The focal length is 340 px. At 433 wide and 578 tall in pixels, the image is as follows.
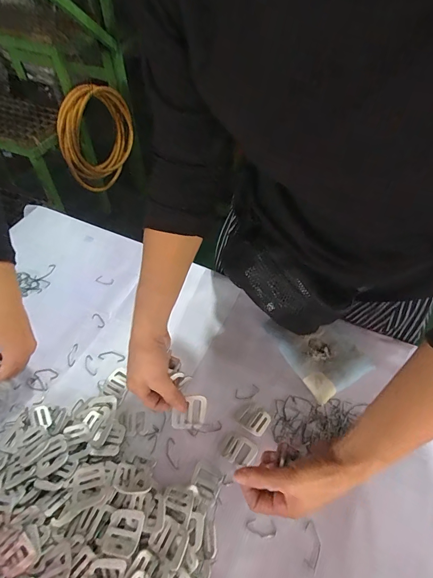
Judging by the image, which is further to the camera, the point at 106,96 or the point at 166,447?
the point at 106,96

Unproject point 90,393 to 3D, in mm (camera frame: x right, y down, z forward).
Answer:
(-196, 163, 526)

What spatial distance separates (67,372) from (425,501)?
0.540m

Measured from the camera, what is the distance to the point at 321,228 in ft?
1.206

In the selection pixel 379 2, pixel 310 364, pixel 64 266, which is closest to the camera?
pixel 379 2

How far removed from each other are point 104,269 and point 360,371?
50.4 cm

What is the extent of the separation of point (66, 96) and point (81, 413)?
1255 millimetres

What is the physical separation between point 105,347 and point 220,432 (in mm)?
240

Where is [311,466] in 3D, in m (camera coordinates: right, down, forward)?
(0.090, 0.168, 0.319)

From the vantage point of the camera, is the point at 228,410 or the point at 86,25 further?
the point at 86,25

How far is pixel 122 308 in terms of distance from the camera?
24.52 inches

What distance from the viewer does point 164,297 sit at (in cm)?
40.1

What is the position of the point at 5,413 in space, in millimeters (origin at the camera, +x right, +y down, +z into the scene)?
(-315, 186, 502)

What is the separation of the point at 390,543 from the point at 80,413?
17.13 inches

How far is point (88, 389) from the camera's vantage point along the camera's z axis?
52.9 cm

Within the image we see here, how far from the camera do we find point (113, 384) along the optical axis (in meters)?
0.525

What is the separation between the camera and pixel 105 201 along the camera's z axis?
1.629 m

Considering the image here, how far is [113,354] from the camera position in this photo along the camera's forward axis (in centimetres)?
56.8

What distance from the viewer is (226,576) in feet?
1.288

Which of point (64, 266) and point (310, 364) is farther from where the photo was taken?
point (64, 266)

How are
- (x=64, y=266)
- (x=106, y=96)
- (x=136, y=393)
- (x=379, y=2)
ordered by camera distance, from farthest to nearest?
(x=106, y=96) → (x=64, y=266) → (x=136, y=393) → (x=379, y=2)

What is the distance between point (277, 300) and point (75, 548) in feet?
1.230

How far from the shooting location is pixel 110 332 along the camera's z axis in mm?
594
